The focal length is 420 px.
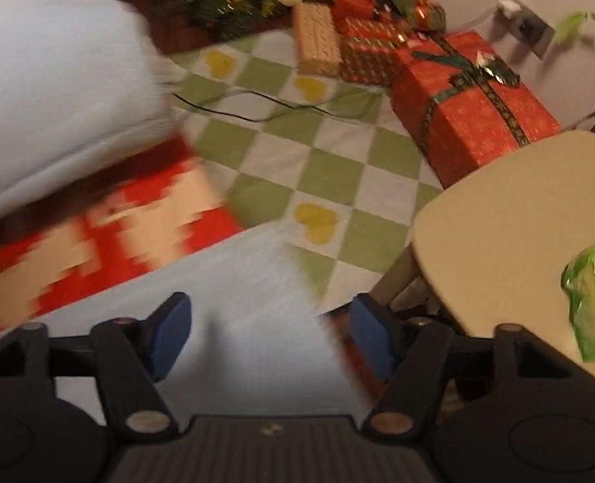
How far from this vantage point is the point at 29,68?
0.208 metres

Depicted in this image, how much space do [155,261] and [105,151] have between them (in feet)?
0.243

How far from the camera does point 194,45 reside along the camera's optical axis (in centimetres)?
106.9

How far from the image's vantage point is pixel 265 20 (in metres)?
1.151

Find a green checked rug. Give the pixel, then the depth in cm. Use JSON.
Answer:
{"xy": [314, 147], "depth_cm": 91.5}

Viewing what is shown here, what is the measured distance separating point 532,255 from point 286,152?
0.654 meters

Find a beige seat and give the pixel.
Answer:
(526, 216)

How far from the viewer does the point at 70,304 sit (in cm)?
20.3

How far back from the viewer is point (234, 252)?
0.737ft

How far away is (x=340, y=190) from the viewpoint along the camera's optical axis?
0.864 m

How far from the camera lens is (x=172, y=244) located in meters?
0.239

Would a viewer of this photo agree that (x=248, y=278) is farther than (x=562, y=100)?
No

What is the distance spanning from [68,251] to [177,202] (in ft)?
0.256

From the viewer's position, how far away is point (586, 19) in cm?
62.7

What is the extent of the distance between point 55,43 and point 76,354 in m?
0.231

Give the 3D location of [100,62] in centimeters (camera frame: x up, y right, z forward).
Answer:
(10.8, -12.0, 21.6)

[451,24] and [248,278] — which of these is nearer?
[248,278]

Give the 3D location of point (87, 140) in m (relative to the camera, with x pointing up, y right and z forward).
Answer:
(0.059, -0.126, 0.222)

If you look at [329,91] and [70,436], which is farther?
[329,91]

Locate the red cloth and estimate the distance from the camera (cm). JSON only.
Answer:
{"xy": [61, 259], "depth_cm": 23.0}
